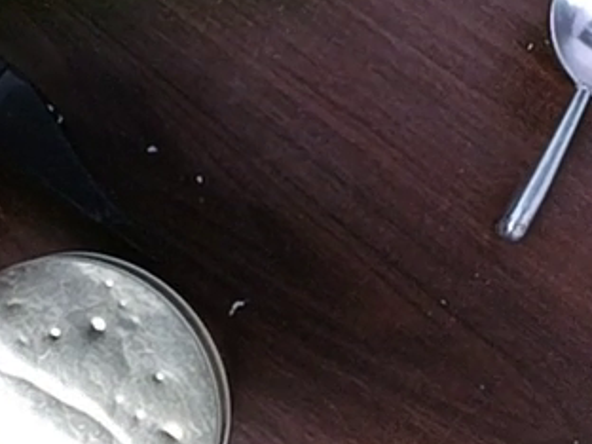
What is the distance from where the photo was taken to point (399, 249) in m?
0.238

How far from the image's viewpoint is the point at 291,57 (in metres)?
0.248

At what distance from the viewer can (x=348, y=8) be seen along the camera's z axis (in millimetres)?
253

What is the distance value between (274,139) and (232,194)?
1.04 inches

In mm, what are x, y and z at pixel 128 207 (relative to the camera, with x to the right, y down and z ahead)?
(-62, -5, 235)

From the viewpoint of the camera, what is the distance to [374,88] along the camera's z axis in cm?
24.8

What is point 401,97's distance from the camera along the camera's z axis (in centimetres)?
24.8

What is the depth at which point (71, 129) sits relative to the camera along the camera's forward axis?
23.8 cm

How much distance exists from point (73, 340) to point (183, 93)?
0.118 m

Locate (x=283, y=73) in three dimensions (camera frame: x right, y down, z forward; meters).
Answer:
(-0.005, -0.058, 0.247)

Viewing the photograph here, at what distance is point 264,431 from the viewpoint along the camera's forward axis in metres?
0.224

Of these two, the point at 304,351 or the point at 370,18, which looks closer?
the point at 304,351

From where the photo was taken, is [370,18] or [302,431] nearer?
[302,431]

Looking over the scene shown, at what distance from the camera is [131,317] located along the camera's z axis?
15.9 cm

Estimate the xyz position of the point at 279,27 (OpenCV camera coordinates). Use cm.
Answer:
(-0.6, -7.8, 25.0)

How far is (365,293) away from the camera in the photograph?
23.5 cm

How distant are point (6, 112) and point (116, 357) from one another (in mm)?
72

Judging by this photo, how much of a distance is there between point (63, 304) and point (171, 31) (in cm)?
13.2

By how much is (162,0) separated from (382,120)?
0.335ft

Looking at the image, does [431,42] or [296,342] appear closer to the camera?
[296,342]

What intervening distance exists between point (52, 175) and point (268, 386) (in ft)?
0.353
